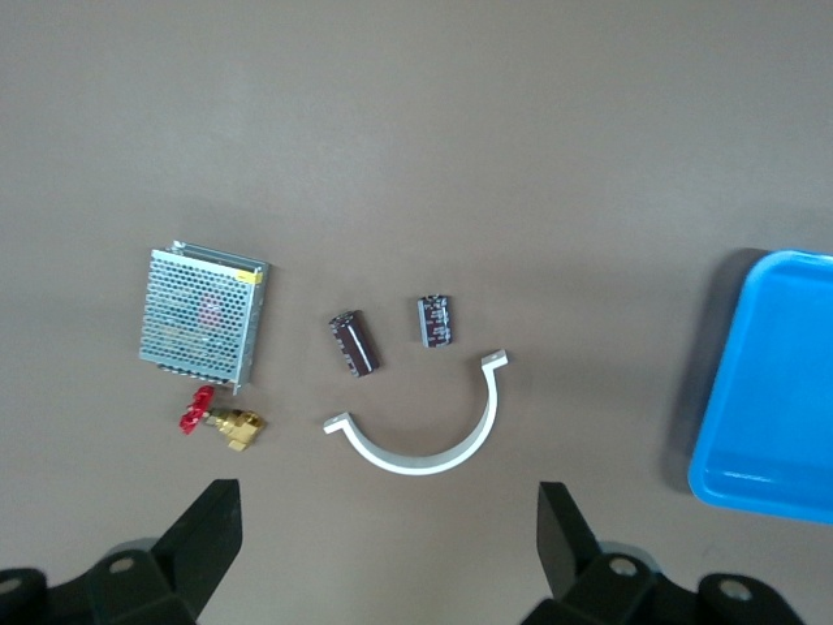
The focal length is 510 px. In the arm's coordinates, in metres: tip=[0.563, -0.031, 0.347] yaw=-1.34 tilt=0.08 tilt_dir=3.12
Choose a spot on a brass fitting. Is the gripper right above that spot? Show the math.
Brass fitting: pixel (241, 426)
Going straight down, the gripper lands at: (417, 321)
Error right in the picture ≈ -0.183 m
Error up in the picture ≈ -0.103 m
Picture right, in the arm's axes = (cos(yaw), sin(yaw)) = (cos(-1.34), sin(-1.34)) = (0.229, -0.973)
Picture up, in the arm's axes = (-sin(yaw), cos(yaw)) = (0.973, 0.229)
Move = error right * picture right + error up * picture up = -0.183 * (0.229, -0.973) + (-0.103) * (0.973, 0.229) = (-0.142, 0.154) m
New position = tip + move = (0.563, -0.031) + (-0.142, 0.154) = (0.421, 0.123) m
Length of the move = sqrt((-0.142)^2 + 0.154^2) = 0.209 m
Lined up (within 0.02 m)? 0.209 >= 0.02, so no
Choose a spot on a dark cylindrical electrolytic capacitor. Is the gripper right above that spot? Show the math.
Dark cylindrical electrolytic capacitor: pixel (348, 328)
Going straight down, the gripper lands at: (417, 321)
Error right in the picture ≈ -0.067 m
Error up in the picture ≈ -0.002 m
Picture right, in the arm's axes = (cos(yaw), sin(yaw)) = (cos(-1.34), sin(-1.34)) = (0.229, -0.973)
Picture up, in the arm's axes = (-sin(yaw), cos(yaw)) = (0.973, 0.229)
Move = error right * picture right + error up * picture up = -0.067 * (0.229, -0.973) + (-0.002) * (0.973, 0.229) = (-0.017, 0.065) m
New position = tip + move = (0.563, -0.031) + (-0.017, 0.065) = (0.546, 0.034) m
Length of the move = sqrt((-0.017)^2 + 0.065^2) = 0.067 m
Lined up (within 0.02 m)? 0.067 >= 0.02, so no
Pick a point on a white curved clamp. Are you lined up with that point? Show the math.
White curved clamp: pixel (409, 465)
Going straight down, the gripper lands at: (417, 321)
Error right in the picture ≈ -0.012 m
Error up in the picture ≈ -0.150 m
Picture right, in the arm's axes = (cos(yaw), sin(yaw)) = (cos(-1.34), sin(-1.34)) = (0.229, -0.973)
Picture up, in the arm's axes = (-sin(yaw), cos(yaw)) = (0.973, 0.229)
Move = error right * picture right + error up * picture up = -0.012 * (0.229, -0.973) + (-0.150) * (0.973, 0.229) = (-0.149, -0.023) m
New position = tip + move = (0.563, -0.031) + (-0.149, -0.023) = (0.414, -0.054) m
Length of the move = sqrt((-0.149)^2 + (-0.023)^2) = 0.151 m
Lined up (within 0.02 m)? 0.151 >= 0.02, so no
